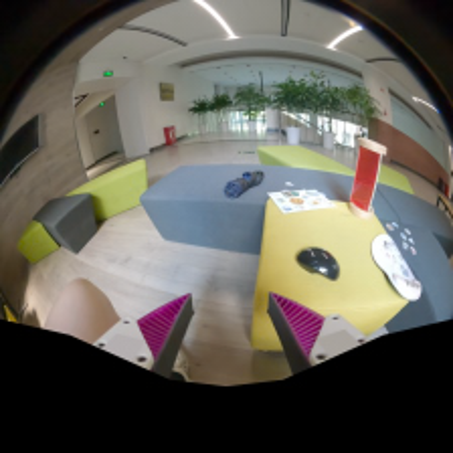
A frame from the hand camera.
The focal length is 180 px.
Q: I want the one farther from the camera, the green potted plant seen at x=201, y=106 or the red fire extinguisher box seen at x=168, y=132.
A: the green potted plant
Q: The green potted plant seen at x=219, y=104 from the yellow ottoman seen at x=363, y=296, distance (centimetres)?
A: around 683.0 cm
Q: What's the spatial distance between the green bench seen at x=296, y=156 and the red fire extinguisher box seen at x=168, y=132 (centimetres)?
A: around 481.6 cm
